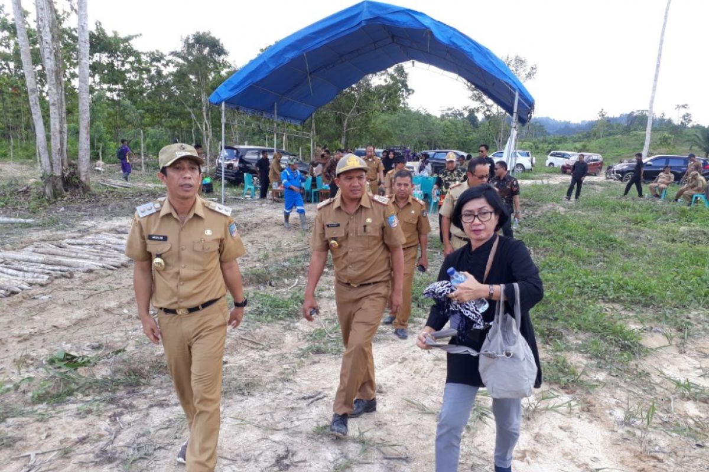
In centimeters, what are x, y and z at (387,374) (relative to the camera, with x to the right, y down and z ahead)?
(27, 113, 373)

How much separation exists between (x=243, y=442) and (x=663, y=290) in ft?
17.1

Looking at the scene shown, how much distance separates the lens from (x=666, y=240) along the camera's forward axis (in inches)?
334

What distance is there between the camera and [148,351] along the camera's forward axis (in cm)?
388

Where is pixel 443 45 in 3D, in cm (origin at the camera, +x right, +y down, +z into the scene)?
(197, -423, 1014)

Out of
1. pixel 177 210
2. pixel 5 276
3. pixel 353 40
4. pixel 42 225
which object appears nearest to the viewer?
pixel 177 210

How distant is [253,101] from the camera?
12.9 m

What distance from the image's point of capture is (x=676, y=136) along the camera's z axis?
40.0 meters

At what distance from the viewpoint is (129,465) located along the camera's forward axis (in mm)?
2547

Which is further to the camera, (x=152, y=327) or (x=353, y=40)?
(x=353, y=40)

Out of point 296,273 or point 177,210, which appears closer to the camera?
point 177,210

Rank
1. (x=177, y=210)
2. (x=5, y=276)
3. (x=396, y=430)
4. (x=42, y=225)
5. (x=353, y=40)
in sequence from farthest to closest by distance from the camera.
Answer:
(x=353, y=40), (x=42, y=225), (x=5, y=276), (x=396, y=430), (x=177, y=210)

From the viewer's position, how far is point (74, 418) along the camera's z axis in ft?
9.76

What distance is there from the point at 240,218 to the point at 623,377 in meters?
8.51

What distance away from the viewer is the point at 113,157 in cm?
2677

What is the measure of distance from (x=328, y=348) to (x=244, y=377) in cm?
85

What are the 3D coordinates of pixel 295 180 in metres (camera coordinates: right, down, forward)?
(-1.15, -1.07, 8.84)

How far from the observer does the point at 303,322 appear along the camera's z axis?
4766mm

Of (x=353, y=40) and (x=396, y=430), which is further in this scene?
(x=353, y=40)

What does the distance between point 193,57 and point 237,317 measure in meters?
23.7

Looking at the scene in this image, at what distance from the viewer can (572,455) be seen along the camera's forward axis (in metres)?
2.75

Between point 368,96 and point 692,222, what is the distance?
50.0 ft

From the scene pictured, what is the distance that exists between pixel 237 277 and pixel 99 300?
3.45 meters
